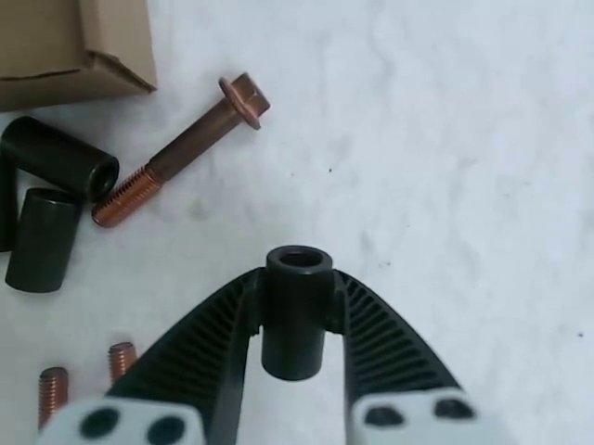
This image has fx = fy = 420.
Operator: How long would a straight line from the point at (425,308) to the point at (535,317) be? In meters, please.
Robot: 0.040
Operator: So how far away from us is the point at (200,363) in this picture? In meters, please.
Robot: 0.090
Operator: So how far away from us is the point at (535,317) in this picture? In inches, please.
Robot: 6.0
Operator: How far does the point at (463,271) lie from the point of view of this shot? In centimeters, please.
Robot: 15.3
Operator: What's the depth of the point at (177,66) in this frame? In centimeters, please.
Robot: 15.3
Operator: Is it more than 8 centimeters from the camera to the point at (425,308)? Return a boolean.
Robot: True
